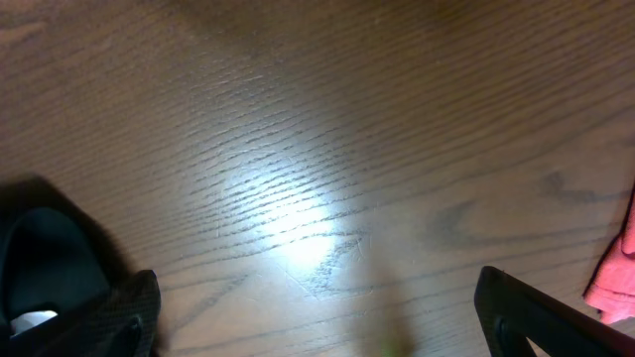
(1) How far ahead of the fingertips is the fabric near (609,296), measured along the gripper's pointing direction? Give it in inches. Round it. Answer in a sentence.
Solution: In the pointing direction, the distance still to close between the jaws and the fabric near (609,296) is 4 inches.
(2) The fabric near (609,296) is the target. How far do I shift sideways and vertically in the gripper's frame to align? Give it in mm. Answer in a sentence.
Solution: The in-plane displacement from the gripper axis to the fabric near (609,296) amounts to 223 millimeters to the right and 112 millimeters down.
